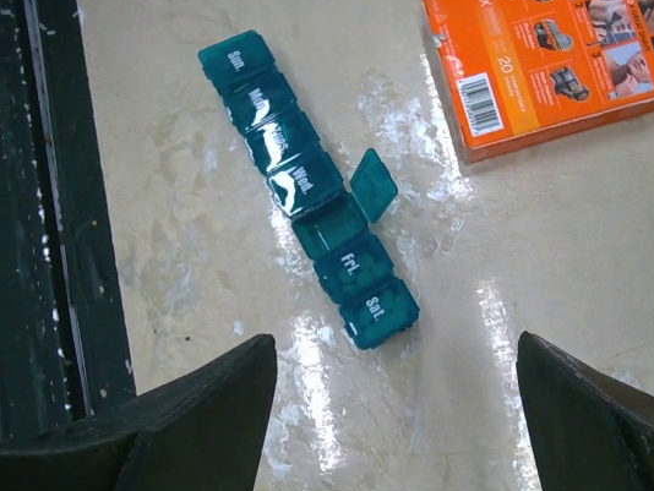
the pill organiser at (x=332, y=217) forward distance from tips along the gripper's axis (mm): 123
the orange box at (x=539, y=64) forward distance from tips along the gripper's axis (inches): 7.4
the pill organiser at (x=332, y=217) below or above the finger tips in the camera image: above
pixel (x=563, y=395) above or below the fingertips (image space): below
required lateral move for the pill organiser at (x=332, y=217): left
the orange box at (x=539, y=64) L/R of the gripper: right
